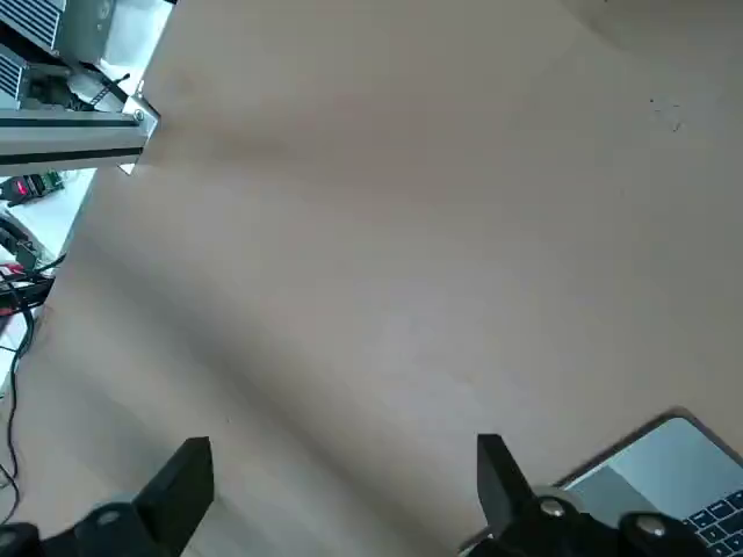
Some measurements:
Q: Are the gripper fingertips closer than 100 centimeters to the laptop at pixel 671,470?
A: yes
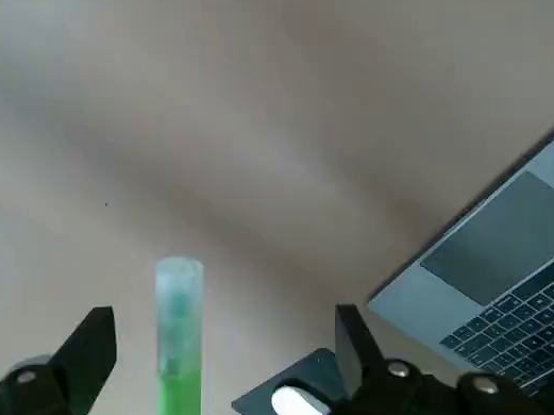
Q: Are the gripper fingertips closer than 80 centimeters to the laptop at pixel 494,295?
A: yes
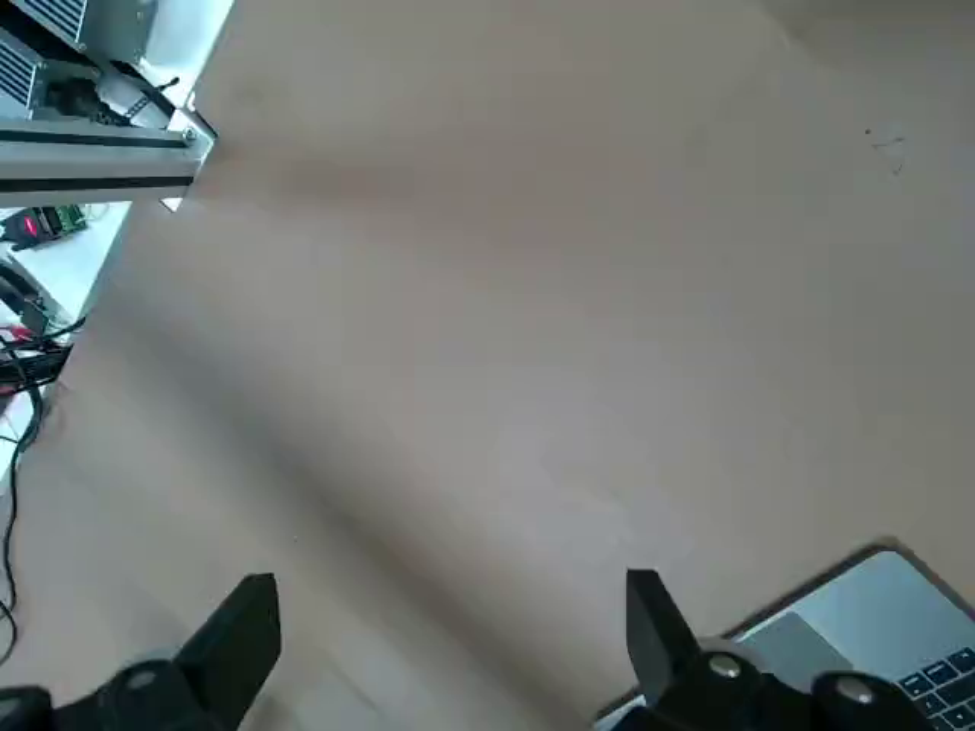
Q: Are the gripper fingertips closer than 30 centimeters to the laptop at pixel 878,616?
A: no
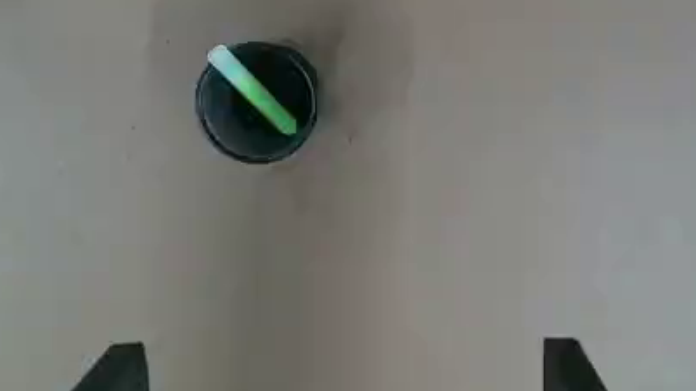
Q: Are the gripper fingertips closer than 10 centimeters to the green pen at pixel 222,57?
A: no
